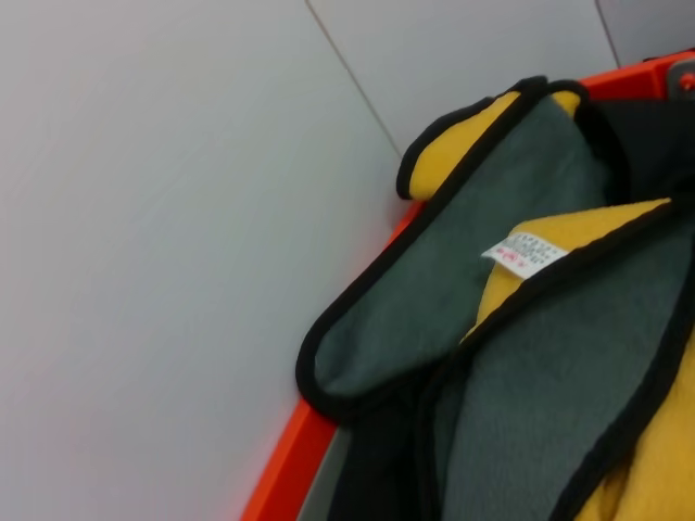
**which one is more distant the towel near (522, 359) or the surface at (691, 85)
Tell me briefly.**
The surface at (691, 85) is deeper.

**Check whether the surface at (17, 443) lies at a greater depth than the surface at (354, 365). Reply YES or NO.**
NO

**how far the surface at (17, 443) from the towel near (522, 359)
Tell me briefly.**
roughly 182 millimeters

**Tell me the distance from the viewpoint to the surface at (230, 211). Tell me briefly.**
It's about 284 millimeters away.

**What's the z-distance of the surface at (373, 379) from the camera? Tell me briefly.**
305 millimeters.

